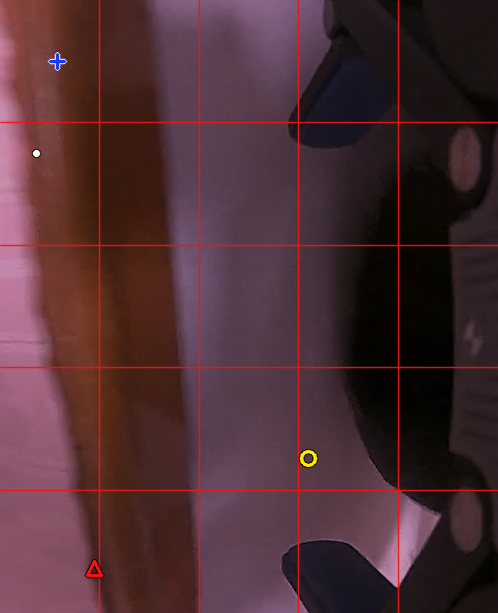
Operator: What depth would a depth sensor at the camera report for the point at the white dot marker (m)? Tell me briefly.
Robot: Its depth is about 0.146 meters.
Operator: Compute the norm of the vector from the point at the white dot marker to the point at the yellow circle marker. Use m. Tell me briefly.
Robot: 0.304 meters
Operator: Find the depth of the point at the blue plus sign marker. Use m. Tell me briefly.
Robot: 0.141 meters or so.
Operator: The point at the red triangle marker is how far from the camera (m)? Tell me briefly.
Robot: Around 0.187 meters.
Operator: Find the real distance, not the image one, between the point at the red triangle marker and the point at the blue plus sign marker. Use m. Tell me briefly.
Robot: ~0.157 meters
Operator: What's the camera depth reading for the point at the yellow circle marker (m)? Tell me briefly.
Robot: About 0.399 meters.
